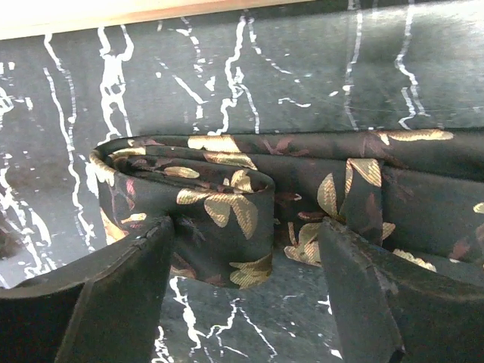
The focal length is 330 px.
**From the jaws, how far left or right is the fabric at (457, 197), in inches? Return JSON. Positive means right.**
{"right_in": 2.9}

